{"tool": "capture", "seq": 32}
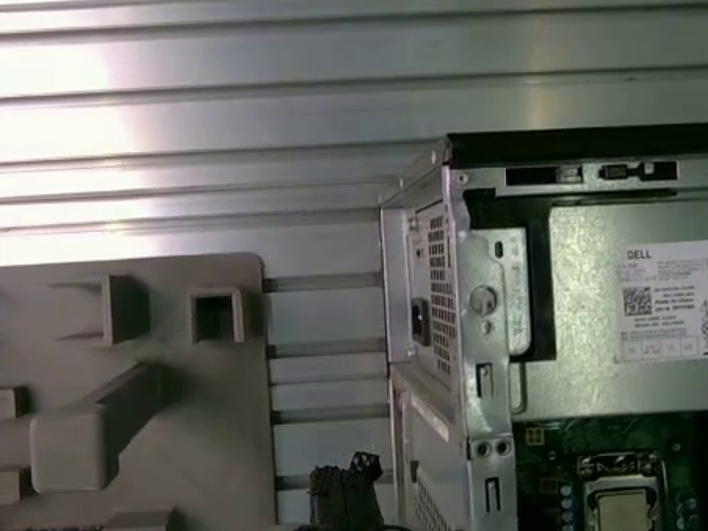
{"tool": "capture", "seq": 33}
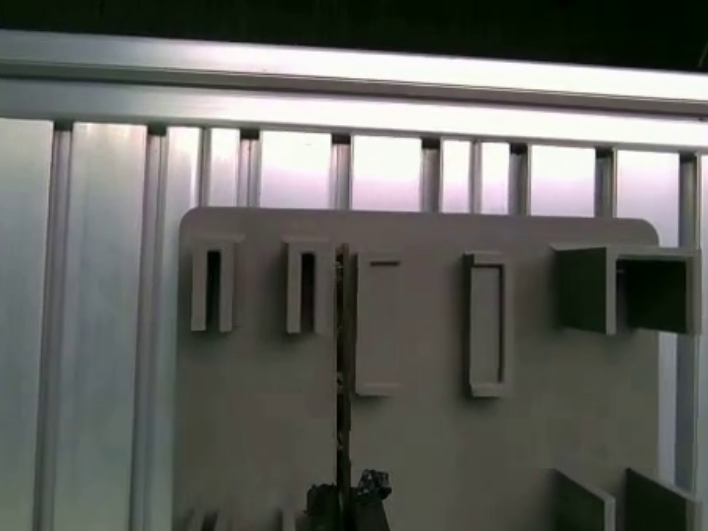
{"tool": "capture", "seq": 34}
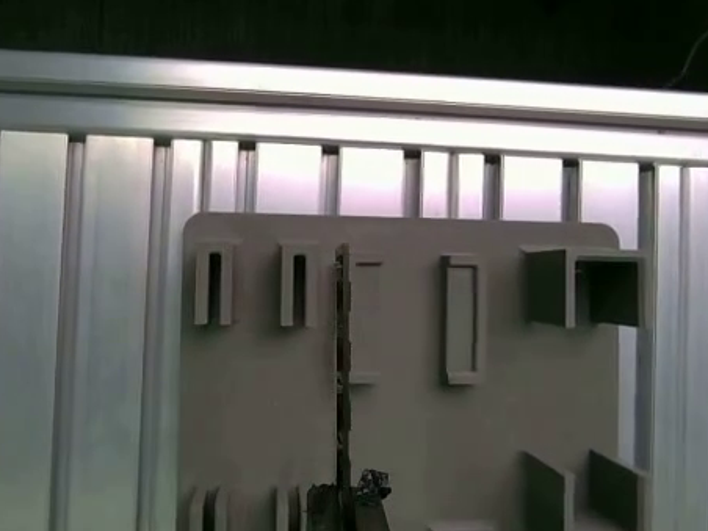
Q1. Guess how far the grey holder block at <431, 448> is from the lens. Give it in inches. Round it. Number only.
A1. 11

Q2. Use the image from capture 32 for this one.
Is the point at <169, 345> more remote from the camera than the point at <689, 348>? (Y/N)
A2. Y

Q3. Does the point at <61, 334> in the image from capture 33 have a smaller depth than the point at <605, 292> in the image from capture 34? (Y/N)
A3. Y

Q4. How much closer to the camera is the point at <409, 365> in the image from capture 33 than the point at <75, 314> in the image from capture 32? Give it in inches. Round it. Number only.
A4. 4

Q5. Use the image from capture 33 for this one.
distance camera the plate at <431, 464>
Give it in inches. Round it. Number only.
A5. 10

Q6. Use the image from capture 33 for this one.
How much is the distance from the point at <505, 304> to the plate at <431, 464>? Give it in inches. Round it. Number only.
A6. 3

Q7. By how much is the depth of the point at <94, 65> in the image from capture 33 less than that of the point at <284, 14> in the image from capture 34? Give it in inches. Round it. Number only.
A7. 32

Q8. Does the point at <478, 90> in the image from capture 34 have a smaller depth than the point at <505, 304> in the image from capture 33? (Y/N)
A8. N

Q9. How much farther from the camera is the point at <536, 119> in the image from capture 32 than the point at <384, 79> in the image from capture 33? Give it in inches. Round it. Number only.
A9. 5

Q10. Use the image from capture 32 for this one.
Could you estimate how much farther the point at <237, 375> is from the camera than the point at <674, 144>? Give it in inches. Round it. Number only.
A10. 6

